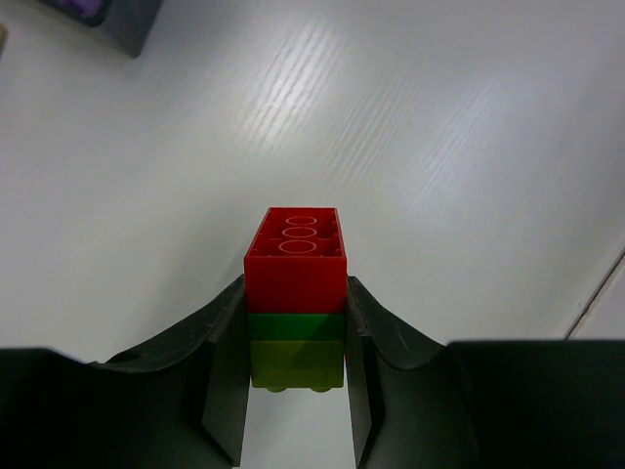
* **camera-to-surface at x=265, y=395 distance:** 267 mm
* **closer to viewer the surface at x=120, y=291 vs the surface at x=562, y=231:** the surface at x=120, y=291
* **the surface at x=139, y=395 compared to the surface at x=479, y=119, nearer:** the surface at x=139, y=395
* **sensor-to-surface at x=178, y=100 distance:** 229 mm
